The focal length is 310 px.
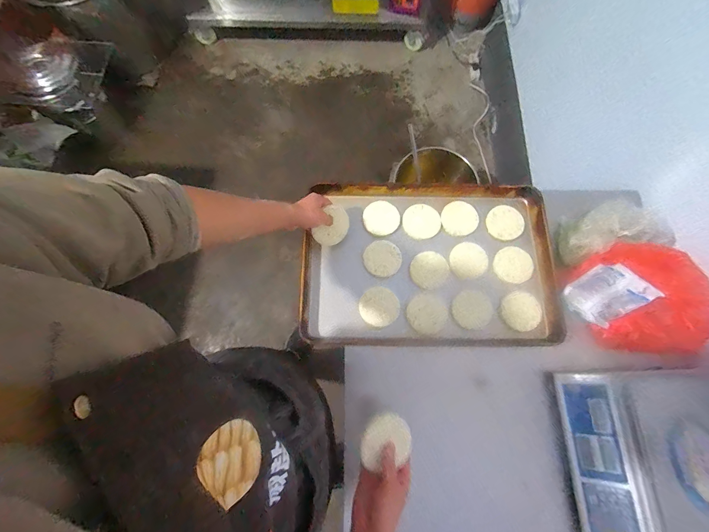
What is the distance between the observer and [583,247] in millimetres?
734

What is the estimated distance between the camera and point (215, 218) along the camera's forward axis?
49.6cm

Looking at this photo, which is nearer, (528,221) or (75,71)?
(528,221)

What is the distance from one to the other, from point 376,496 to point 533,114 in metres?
1.91

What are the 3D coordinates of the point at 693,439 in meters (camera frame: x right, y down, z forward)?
(0.661, 0.337, 0.606)

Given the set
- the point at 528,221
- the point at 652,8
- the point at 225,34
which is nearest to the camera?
the point at 528,221

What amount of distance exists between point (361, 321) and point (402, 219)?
0.926ft

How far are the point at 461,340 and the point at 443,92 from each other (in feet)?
5.96

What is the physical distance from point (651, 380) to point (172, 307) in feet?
6.00

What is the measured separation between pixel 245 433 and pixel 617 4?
2106 millimetres

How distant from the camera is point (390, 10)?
1.83 meters

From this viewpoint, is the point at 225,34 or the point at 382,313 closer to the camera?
the point at 382,313

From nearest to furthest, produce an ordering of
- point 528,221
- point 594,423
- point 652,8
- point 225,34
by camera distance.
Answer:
point 594,423, point 528,221, point 652,8, point 225,34

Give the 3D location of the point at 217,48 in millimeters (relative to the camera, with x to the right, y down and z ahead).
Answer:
(-882, -1403, 2009)

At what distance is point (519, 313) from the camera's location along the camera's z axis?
742 millimetres

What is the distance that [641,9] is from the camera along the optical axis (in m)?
1.31

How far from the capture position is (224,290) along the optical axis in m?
1.61

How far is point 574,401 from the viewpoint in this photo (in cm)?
67.6

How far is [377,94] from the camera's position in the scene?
2.06 metres

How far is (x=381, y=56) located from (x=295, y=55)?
0.56 meters

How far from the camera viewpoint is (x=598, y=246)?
2.360ft

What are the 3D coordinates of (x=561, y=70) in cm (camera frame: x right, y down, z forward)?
(103.5, -97.9, 155.7)

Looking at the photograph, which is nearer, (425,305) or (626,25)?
(425,305)
